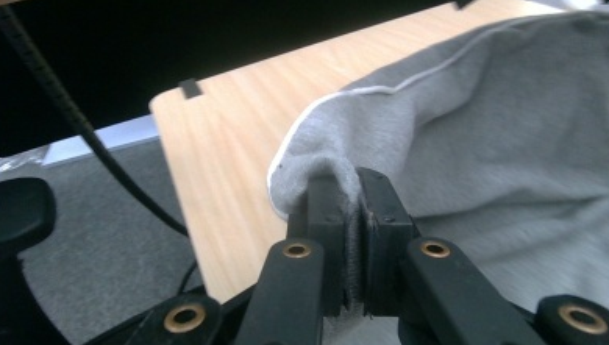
Query: Please report the distance between the lens and the spot at (239, 58). In millimetres, please.
Result: 1059 mm.
Query: Quick one: depth of the spot at (544, 267) in millimetres?
Result: 215 mm.
Query: How long would a straight line from the spot at (14, 333) to the spot at (239, 58) be in millimetres?
Result: 888 mm.
Query: Range to the spot at (227, 10) in millimetres?
Result: 957 mm.
Query: What distance is the spot at (60, 222) from the camera at in millimetres?
Result: 1152 mm.
Query: In terms of depth, which comes first from the camera: the spot at (541, 233) or the spot at (108, 181)?
Result: The spot at (541, 233).
